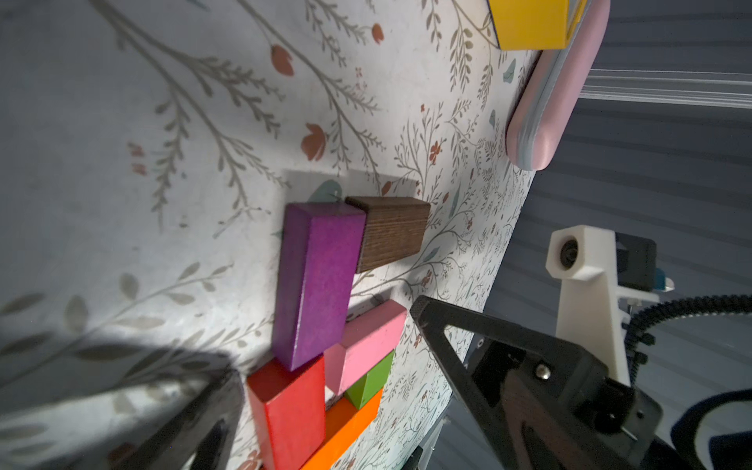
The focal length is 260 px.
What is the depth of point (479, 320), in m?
0.137
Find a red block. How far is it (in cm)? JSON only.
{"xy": [289, 411], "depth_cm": 10.7}
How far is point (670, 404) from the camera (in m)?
0.460
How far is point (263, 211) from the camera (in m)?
0.084
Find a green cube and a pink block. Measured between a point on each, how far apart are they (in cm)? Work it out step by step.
Green cube: at (368, 382), depth ≈ 15.8 cm
Pink block: at (366, 345), depth ≈ 13.9 cm
Offset in the image plane ≈ 2.8 cm
Depth offset = 15.8 − 13.9 = 1.9 cm
Distance = √(offset in the image plane² + depth offset²) = √(2.8² + 1.9²) = 3.4 cm
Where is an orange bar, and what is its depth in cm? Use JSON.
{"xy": [346, 432], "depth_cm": 16.0}
